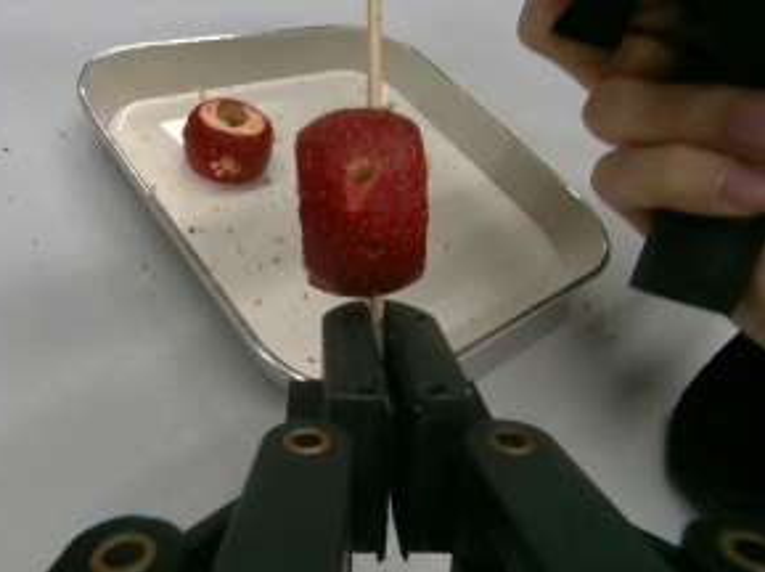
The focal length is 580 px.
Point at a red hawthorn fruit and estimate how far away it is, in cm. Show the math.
Location: (358, 146)
Opposite edges: (357, 108), (371, 296)
Apparent span = √((371 - 357)² + (296 - 108)²) = 189 px
True span ≈ 2.8 cm
Distance = focal length · true span / apparent span = 580 · 2.8 / 189 = 8.6 cm
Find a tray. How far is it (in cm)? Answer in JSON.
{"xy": [514, 231], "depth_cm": 22.0}
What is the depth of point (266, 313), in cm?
16.3
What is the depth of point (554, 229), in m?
0.22
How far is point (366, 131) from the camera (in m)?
0.08
